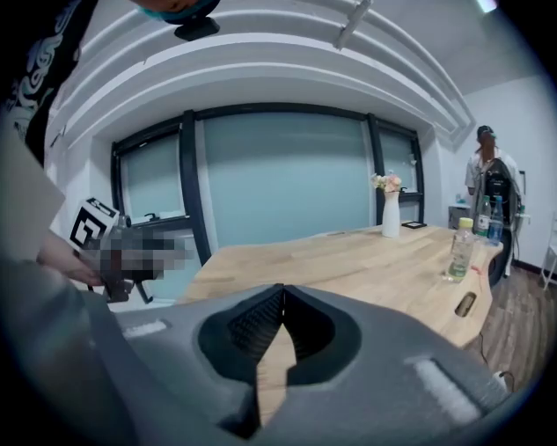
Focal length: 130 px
Based on this photo, what's the distance between point x=348, y=186 and the white vase at x=390, y=215?
(A) 673 mm
(B) 1380 mm
Answer: A
Point x=167, y=140 vs the white vase at x=390, y=215: is the first one nearer the camera?
(A) No
(B) Yes
Answer: A
Distance from point x=274, y=260 to point x=259, y=196?
(A) 320 mm
(B) 148 mm
(C) 690 mm
Answer: C
Tell me whether point x=326, y=253 is closer to the camera than point x=259, y=196.
(A) No
(B) Yes
Answer: B
How much depth separates point x=185, y=142 from point x=348, y=186?
(A) 186 mm
(B) 335 mm
(C) 605 mm
Answer: B
At what distance from the camera does point x=217, y=113 appear?
(A) 864 mm
(B) 473 mm
Answer: A
Compute the depth of point x=274, y=260 in camera coordinates.
(A) 352 mm
(B) 516 mm
Answer: B
